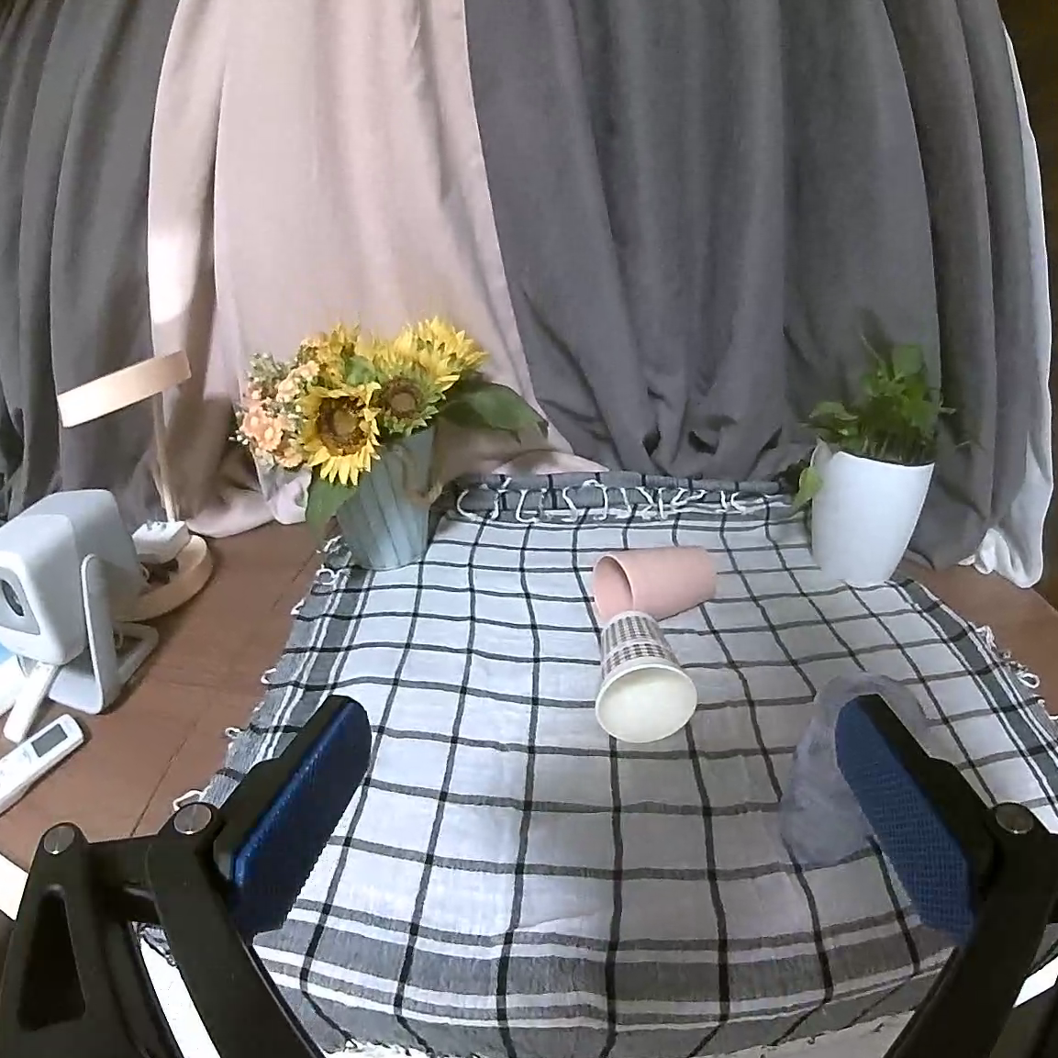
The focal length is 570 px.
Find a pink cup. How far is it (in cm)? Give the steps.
Pixel: (657, 582)
Opposite edges: (594, 586), (715, 581)
Apparent size = √((715 − 594)² + (586 − 581)²) = 121 px
Real size ≈ 11.9 cm
Distance = focal length × real size ÷ apparent size = 570 × 11.9 ÷ 121 = 56.1 cm
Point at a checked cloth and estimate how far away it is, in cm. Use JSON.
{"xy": [529, 888], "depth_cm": 29.4}
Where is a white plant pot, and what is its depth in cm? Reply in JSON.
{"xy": [866, 507], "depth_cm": 55.7}
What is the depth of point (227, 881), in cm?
5.6
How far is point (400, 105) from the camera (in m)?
0.475
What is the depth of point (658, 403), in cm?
70.3
